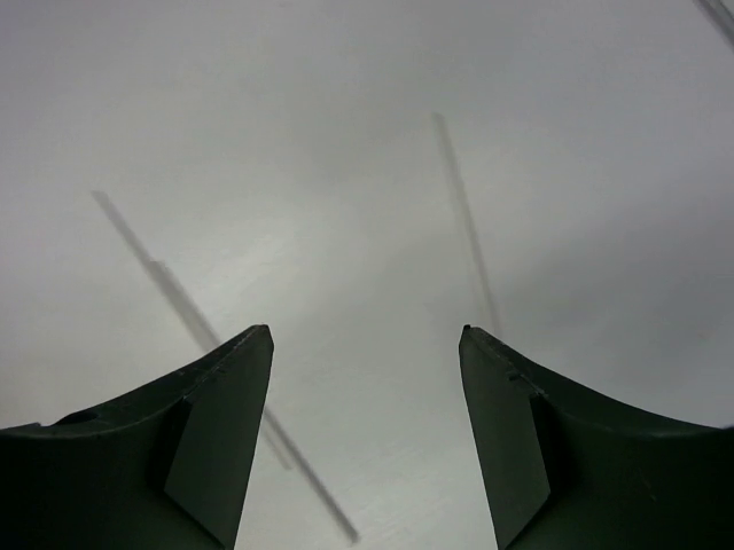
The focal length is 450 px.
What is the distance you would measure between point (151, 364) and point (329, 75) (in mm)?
228

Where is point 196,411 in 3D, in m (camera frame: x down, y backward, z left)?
(0.027, -0.087, 0.032)

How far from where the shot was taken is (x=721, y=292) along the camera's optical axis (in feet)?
0.831

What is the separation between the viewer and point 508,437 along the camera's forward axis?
0.097 meters

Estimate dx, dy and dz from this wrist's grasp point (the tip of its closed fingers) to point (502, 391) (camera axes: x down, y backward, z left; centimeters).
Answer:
(0.6, 4.8, -3.1)

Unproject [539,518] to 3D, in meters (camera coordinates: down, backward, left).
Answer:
(0.044, -0.080, -0.032)

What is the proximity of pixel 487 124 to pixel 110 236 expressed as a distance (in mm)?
260

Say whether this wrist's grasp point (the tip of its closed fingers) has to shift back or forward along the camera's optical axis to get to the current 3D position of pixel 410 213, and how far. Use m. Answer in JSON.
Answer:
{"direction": "forward", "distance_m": 0.128}

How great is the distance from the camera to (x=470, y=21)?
0.861 ft

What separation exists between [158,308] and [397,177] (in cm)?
18.4

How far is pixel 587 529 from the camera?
0.067 meters

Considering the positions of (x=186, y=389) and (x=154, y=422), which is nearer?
(x=154, y=422)

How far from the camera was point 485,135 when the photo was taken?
26.6 cm

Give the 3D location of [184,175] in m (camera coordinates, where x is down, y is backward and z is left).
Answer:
(-0.065, -0.298, 0.119)

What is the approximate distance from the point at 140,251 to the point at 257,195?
0.093 m

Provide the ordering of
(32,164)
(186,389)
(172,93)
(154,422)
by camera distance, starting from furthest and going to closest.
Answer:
1. (32,164)
2. (172,93)
3. (186,389)
4. (154,422)

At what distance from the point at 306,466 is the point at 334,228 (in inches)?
6.30

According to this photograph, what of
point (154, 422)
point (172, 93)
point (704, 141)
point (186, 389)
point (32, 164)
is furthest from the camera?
point (32, 164)

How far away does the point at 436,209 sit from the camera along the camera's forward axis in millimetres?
274

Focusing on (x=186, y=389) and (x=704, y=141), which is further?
(x=704, y=141)

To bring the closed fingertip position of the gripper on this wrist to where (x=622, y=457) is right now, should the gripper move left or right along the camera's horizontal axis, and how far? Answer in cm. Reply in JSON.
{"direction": "right", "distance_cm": 3.1}

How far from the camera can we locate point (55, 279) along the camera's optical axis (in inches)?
12.61

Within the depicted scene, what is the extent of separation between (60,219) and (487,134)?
0.969 ft

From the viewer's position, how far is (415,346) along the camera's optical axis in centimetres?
28.3

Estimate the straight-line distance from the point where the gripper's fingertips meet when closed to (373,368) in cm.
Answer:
14.6

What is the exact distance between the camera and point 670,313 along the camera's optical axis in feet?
0.848

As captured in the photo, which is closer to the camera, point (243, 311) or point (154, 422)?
point (154, 422)
